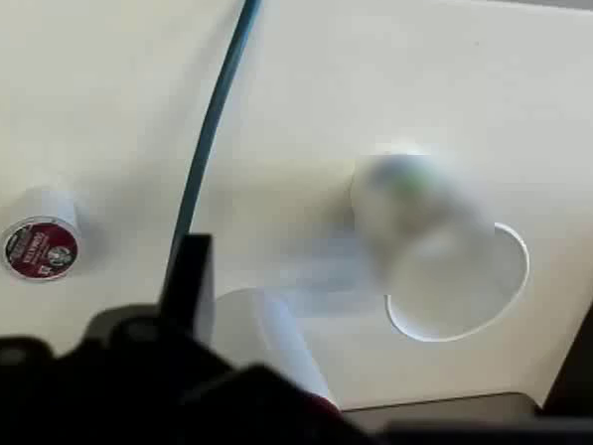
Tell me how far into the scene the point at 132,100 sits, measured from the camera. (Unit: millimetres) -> ~437 mm.
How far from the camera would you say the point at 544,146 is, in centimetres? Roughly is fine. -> ~54 cm.
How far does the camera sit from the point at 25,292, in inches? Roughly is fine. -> ~19 in.
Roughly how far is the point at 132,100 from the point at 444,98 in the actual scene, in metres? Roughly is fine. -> ~0.21 m.
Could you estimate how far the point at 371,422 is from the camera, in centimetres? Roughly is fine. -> ~64 cm.
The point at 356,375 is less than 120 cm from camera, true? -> Yes.
